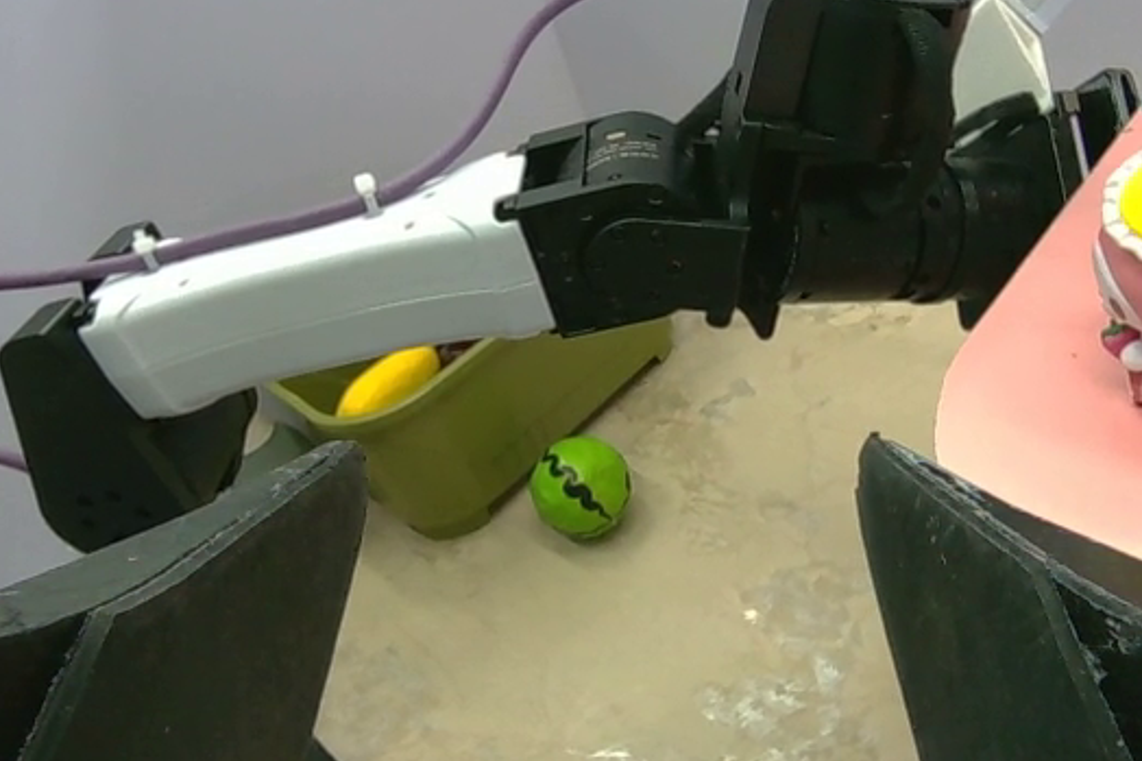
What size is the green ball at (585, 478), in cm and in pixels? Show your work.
Actual size: about 7.8 cm
Edge pixels: (559, 531), (603, 443)
Apparent size = sqrt((603 - 559)^2 + (531 - 443)^2) = 98 px
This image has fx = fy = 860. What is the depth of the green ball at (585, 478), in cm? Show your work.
Distance from the camera = focal length * actual size / apparent size = 860 * 7.8 / 98 = 68.4 cm
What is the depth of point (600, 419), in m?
0.84
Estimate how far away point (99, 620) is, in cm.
7.5
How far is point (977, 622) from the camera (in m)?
0.10
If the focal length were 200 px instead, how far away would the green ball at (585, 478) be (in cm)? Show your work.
Distance from the camera = focal length * actual size / apparent size = 200 * 7.8 / 98 = 15.9 cm
